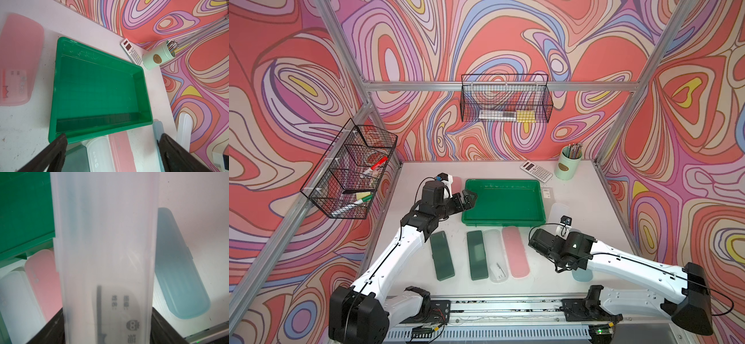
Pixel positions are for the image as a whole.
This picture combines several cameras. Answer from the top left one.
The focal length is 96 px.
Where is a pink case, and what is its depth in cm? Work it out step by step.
Position in the image: (12, 60)
Edge pixels: (1, 106), (29, 18)
Span in the image = √((29 − 1)² + (106 − 18)²) = 92 px
Actual span ≈ 21.9 cm
Depth = focal length × actual span / span in the image = 96 × 21.9 / 92 = 22.9 cm
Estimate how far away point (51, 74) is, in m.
0.270
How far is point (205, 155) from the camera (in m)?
0.566
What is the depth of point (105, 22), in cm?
48.9
